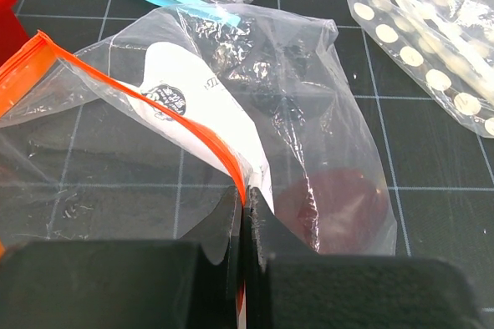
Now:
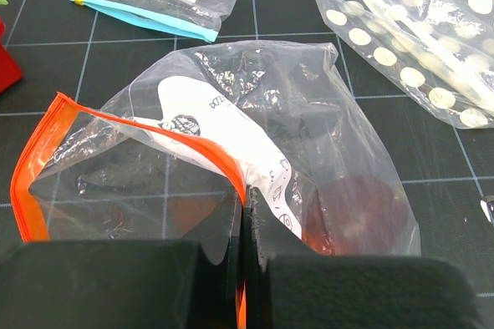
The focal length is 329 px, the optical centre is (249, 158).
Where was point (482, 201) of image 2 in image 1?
out of view
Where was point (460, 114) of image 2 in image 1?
[485, 122]
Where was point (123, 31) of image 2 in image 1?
[140, 9]
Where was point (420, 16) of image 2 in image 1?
[451, 16]
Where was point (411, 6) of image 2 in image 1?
[443, 5]
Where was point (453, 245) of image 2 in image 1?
[471, 257]
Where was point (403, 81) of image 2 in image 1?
[429, 83]
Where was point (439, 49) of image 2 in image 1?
[469, 53]
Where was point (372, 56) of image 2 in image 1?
[398, 55]
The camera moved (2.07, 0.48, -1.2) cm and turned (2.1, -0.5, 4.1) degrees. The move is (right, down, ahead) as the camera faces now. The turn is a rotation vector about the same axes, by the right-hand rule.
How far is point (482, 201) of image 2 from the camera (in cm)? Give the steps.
In image 1: out of view, so can't triangulate
Depth by eye ≈ 31.8 cm
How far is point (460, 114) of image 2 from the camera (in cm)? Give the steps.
In image 1: (485, 122)
Lens distortion: small
Without the rotation = (485, 122) rotated by (-2.1, 0.5, -4.1) degrees = (486, 117)
Shift in x = 486 - 460 = 26 px
Pixels from centre = 486 - 249 = 237 px
Depth = (focal length * move right - pixels from centre * move ahead) / shift = (329 * 2.07 - 237 * (-1.2)) / 26 = (681.03 - (-284.4)) / 26 = 965.43 / 26 = 37.1 cm
